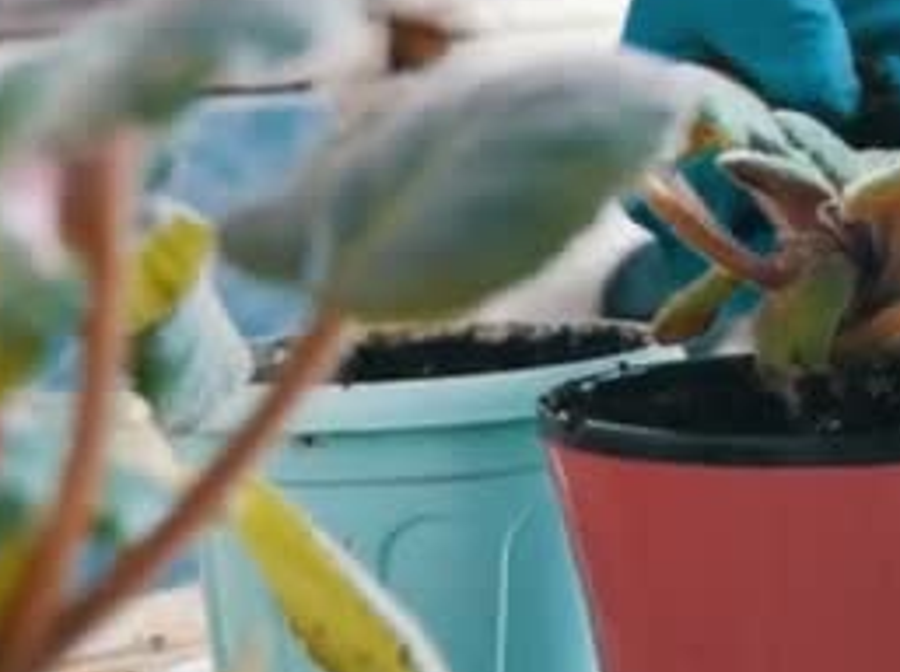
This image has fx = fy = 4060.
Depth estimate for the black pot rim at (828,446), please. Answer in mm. The depth is 788 mm.
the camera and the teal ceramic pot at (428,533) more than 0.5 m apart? yes
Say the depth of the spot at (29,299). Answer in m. That's 0.551 m.
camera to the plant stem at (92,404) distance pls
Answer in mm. The camera is 551 mm from the plant stem at (92,404).
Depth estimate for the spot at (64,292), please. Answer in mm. Somewhere near 554 mm.
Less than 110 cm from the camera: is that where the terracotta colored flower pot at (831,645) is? yes
